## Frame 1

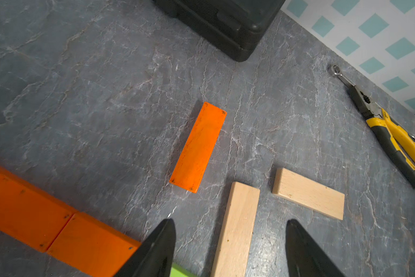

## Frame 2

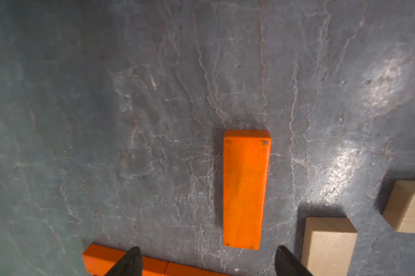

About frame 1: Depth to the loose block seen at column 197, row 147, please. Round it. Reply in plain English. Along the camera's viewing axis, the loose block seen at column 197, row 147 is 19 centimetres out.
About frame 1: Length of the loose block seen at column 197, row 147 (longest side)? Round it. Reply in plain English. Judging from the image, the loose block seen at column 197, row 147 is about 9 centimetres long.
